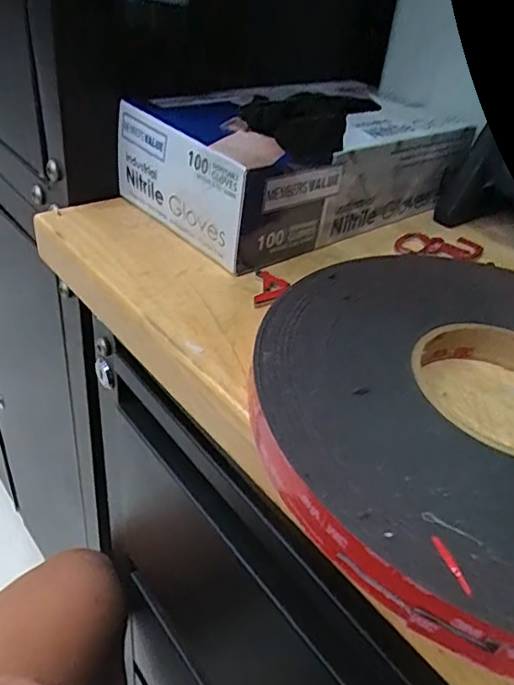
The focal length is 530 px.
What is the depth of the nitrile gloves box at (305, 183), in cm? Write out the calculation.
Endpoints: (117, 173), (474, 135)
Physical span ≈ 24.3 cm
Apparent span = √((474 - 117)² + (173 - 135)²) = 359 px
Depth = focal length × physical span / apparent span = 530 × 24.3 / 359 = 35.9 cm
